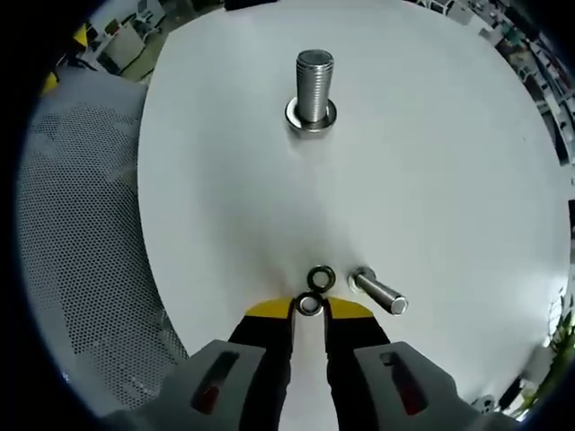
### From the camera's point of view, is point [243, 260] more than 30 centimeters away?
no

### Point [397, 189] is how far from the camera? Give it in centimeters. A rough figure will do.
about 13 centimeters

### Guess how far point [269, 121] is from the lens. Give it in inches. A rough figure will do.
about 5 inches

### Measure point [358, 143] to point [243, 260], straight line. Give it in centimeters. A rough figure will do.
about 12 centimeters

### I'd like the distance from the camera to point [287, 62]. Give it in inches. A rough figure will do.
about 6 inches

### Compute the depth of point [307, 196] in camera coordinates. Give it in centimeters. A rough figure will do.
about 13 centimeters

